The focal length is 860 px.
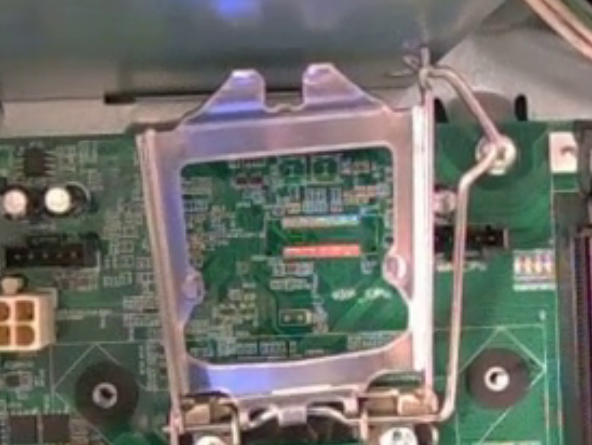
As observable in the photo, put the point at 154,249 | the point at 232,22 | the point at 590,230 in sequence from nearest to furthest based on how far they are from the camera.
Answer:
the point at 232,22 < the point at 154,249 < the point at 590,230

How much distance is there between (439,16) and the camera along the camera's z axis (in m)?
0.120

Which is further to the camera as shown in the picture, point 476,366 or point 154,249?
point 476,366

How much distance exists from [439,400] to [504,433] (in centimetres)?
1.5

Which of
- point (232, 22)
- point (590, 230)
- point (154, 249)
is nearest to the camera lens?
point (232, 22)

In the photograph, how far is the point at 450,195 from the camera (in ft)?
0.527

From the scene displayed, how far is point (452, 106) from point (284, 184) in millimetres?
38

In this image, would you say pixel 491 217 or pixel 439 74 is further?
pixel 491 217

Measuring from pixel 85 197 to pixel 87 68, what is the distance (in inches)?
1.07

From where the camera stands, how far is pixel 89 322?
163mm

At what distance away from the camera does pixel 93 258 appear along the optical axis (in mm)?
162

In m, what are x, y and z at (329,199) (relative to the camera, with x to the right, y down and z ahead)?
(0.006, -0.004, 0.166)

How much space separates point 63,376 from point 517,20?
11.5cm

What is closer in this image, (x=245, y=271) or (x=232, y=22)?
(x=232, y=22)

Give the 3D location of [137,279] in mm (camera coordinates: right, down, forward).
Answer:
(-31, 11, 164)

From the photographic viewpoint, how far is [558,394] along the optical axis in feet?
0.550

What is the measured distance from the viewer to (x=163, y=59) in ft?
0.460

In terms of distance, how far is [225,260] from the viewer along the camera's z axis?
0.165 meters

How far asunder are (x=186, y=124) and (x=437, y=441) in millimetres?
78

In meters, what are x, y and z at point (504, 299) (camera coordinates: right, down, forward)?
(0.041, 0.015, 0.168)

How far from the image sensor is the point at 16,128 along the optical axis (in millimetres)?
173

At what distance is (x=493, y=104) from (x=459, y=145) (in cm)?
1.6

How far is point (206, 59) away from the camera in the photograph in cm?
14.2
